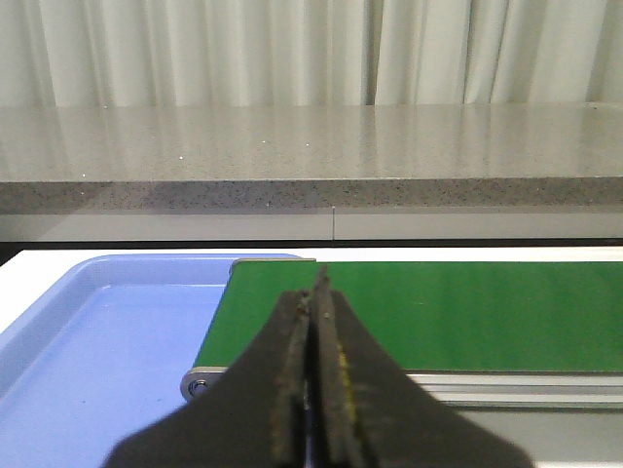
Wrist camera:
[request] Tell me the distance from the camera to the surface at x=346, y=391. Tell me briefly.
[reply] Roughly 73 millimeters from the viewpoint.
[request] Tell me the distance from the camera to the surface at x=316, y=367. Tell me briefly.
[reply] Roughly 90 millimeters from the viewpoint.
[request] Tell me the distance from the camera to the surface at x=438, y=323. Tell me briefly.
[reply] Roughly 351 millimeters from the viewpoint.
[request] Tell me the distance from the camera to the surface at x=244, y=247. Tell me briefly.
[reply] Roughly 648 millimeters from the viewpoint.
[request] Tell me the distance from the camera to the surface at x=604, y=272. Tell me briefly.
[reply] Roughly 416 millimeters from the viewpoint.
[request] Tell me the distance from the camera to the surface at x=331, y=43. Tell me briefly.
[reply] Roughly 1158 millimeters from the viewpoint.
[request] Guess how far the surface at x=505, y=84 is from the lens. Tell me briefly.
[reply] Estimated at 1153 millimeters.
